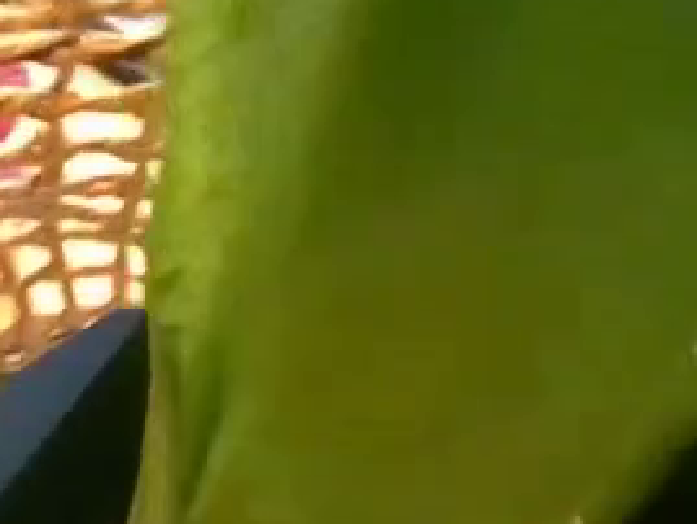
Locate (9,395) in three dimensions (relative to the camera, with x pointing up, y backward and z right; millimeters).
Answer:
(-12, -77, -32)

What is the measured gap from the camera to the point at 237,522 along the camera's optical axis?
87 mm

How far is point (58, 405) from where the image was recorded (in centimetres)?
7.5

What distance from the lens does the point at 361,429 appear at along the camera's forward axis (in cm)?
7.7

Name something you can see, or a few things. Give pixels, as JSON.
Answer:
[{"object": "green leek", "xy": [501, 162]}]

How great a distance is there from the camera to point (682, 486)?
8.0 cm

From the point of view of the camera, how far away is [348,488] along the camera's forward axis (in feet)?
0.268

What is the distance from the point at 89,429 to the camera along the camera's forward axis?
0.260 feet

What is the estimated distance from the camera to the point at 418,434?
7.7cm

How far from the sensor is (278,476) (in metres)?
0.082
